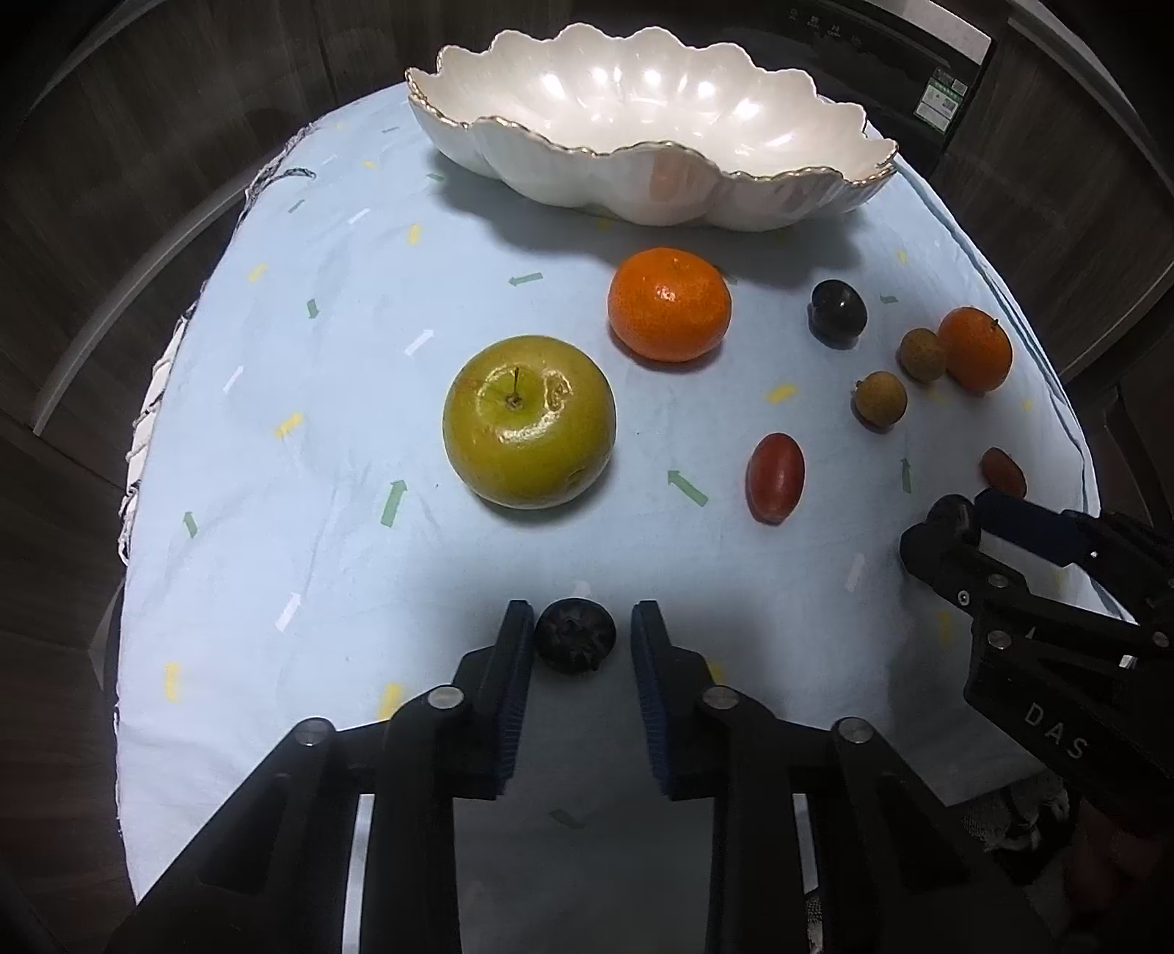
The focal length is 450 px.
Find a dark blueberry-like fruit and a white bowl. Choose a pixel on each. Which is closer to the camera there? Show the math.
Dark blueberry-like fruit: pixel (577, 630), depth ~ 11.6 cm
White bowl: pixel (642, 127), depth ~ 22.6 cm
Compare the depths: 11.6 < 22.6
Answer: dark blueberry-like fruit
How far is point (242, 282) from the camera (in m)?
0.174
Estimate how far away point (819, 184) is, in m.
0.121
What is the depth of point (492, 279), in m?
0.176
